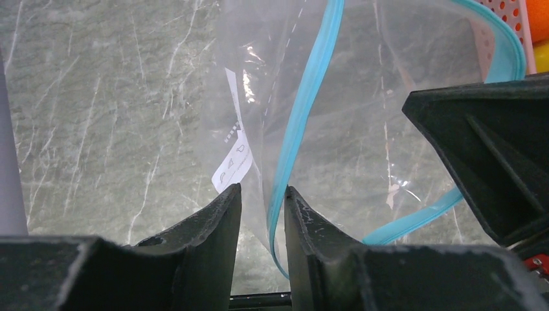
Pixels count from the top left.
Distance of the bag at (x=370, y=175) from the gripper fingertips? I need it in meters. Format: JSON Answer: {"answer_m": 0.26}
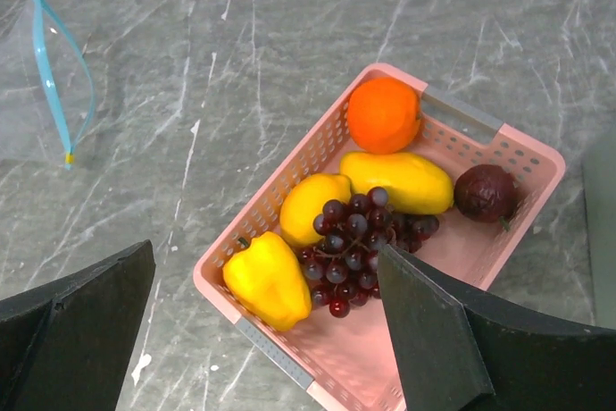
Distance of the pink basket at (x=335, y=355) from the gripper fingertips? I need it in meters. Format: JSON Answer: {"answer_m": 0.28}
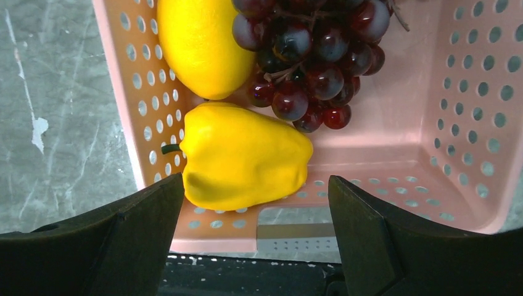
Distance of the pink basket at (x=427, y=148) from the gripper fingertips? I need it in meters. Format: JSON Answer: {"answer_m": 0.15}
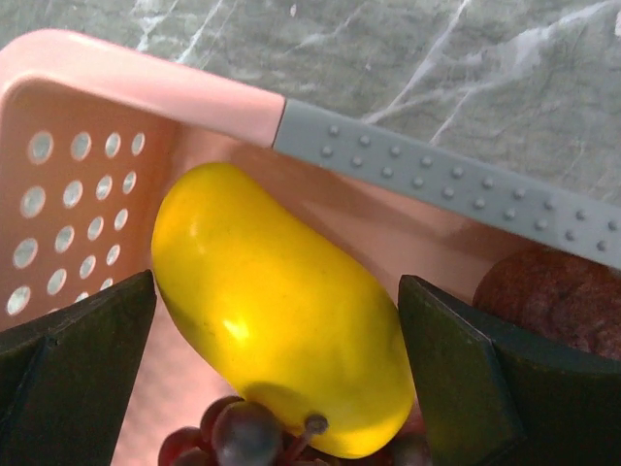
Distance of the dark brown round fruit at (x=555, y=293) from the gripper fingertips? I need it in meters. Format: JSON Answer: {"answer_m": 0.09}
